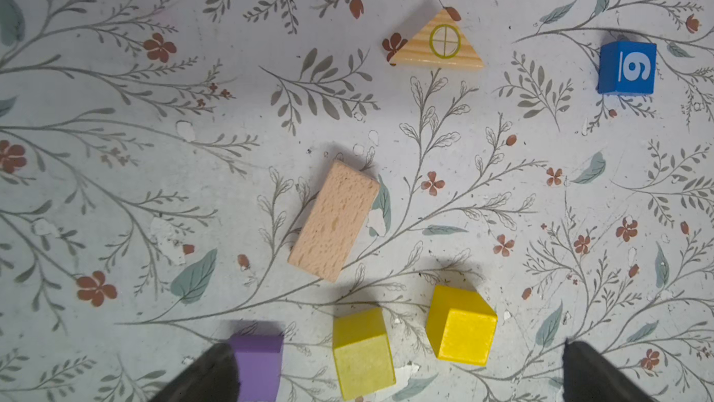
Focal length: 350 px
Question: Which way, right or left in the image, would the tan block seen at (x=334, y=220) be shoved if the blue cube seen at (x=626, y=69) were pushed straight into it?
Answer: left

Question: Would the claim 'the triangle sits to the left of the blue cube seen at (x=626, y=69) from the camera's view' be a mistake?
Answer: no

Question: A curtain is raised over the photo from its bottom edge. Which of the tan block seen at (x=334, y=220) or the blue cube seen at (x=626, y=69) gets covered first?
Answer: the tan block

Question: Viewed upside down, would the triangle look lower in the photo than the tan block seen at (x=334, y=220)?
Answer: yes

